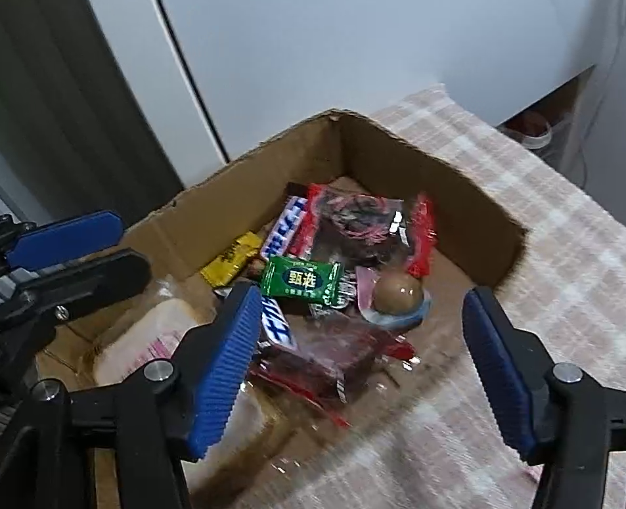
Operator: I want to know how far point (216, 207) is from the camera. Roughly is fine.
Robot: 26 centimetres.
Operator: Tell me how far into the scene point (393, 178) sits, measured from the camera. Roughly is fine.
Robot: 26 centimetres.
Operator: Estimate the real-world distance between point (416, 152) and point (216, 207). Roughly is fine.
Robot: 13 centimetres.
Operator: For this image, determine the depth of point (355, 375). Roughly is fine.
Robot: 18 centimetres.
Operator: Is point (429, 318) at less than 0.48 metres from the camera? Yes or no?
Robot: Yes.
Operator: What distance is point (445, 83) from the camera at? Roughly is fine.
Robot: 38 centimetres.
